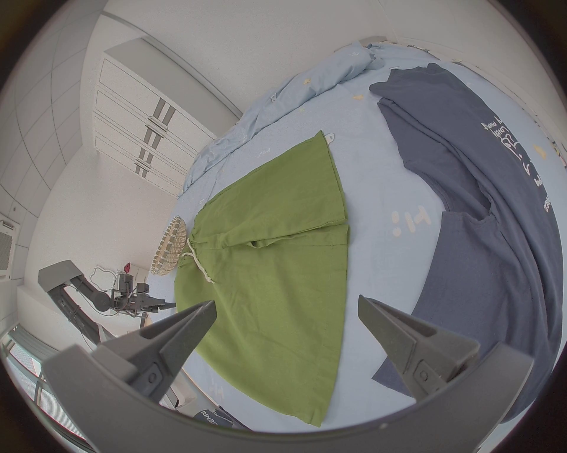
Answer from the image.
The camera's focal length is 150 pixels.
Input: Would pixel (155, 234) be farther from the viewpoint than pixel (301, 286)? True or false?
Output: true
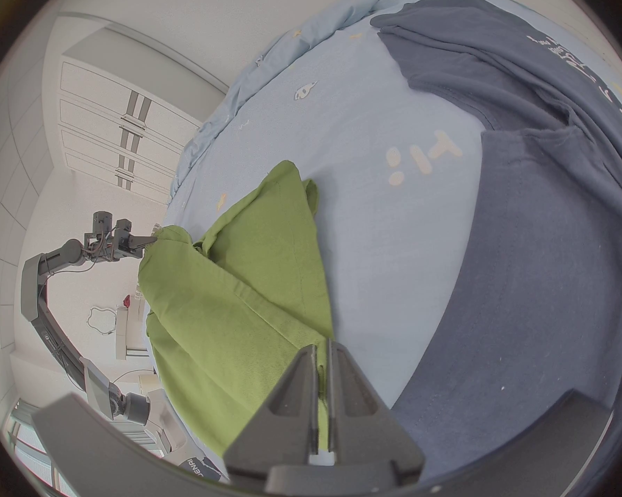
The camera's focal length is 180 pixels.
Input: Would pixel (273, 360) be farther from the viewpoint than pixel (394, 377)? True or false?
Output: true
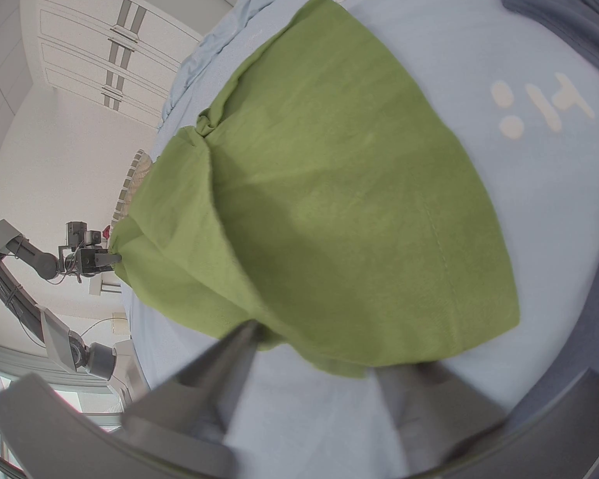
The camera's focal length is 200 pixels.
Input: Would pixel (466, 119) be farther from the viewpoint than pixel (170, 163)? True or false?
Output: false
